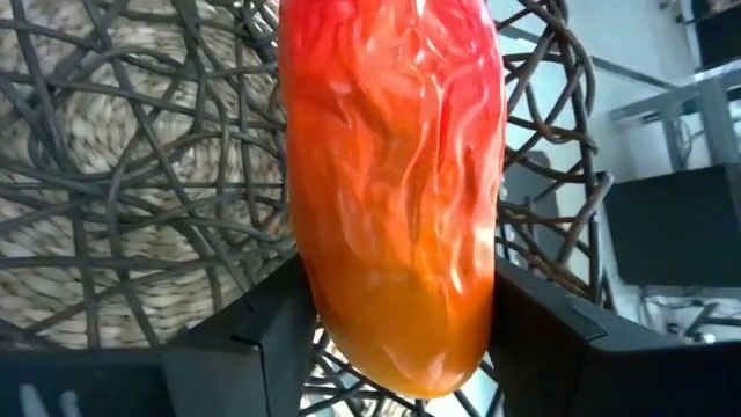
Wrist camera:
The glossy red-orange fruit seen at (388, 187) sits 0.044 m from the gripper's fingertips.
